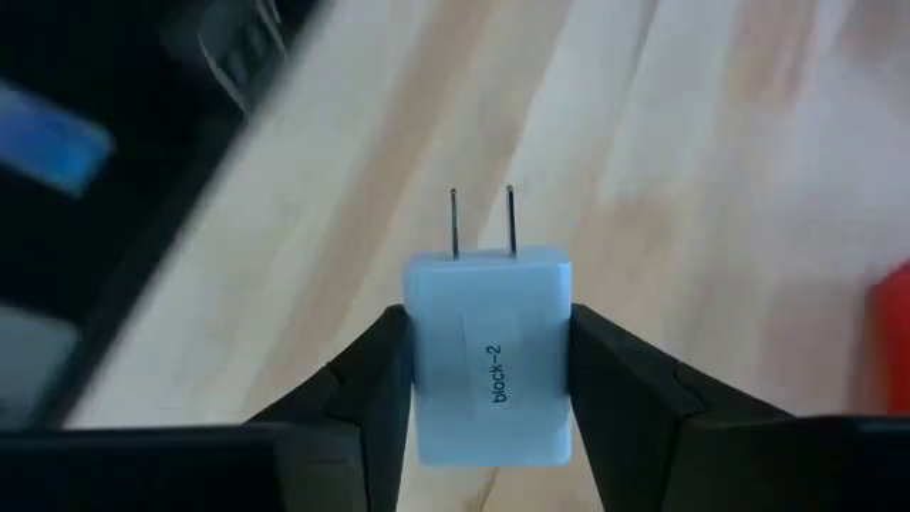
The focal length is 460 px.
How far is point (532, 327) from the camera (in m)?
0.10
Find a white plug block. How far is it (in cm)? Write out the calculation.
Position in the image: (489, 354)
Edges: (413, 324), (569, 324)
Size in pixels = 569 − 413 = 156 px
Actual size ≈ 3.2 cm
Distance from the camera = focal length × actual size / size in pixels = 460 × 3.2 / 156 = 9.4 cm
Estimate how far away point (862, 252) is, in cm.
21.5
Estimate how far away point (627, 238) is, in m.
0.22
